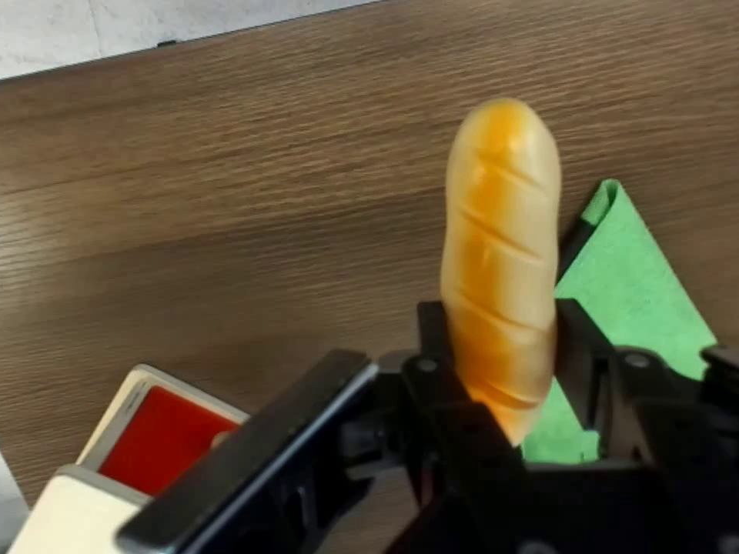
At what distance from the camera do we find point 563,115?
324mm

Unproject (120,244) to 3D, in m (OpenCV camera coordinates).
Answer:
(-0.152, -0.020, 0.359)

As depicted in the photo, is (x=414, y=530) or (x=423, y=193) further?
(x=423, y=193)

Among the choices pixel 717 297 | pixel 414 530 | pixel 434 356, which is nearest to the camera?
pixel 414 530

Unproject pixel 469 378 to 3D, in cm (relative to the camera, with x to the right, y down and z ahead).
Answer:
(2.6, 2.7, 14.7)

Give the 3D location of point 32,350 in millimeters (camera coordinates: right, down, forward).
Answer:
(-219, 48, 386)

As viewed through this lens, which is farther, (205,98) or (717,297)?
(717,297)

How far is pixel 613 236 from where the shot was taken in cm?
34.5

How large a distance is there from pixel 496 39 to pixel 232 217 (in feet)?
0.609

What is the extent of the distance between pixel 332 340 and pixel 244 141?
0.138 metres

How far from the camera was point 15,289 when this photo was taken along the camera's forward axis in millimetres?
372

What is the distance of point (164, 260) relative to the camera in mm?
362

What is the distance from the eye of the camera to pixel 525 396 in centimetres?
14.6

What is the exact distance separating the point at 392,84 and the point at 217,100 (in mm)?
99

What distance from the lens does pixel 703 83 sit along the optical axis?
0.315 meters

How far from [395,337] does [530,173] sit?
25.1cm

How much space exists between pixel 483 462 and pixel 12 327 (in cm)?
38.3

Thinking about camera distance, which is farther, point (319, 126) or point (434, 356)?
point (319, 126)

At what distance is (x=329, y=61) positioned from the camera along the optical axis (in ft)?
1.042

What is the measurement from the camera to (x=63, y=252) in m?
0.362

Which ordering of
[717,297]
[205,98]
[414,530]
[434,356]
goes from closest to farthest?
[414,530] → [434,356] → [205,98] → [717,297]

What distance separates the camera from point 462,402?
103 millimetres

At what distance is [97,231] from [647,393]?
0.335m
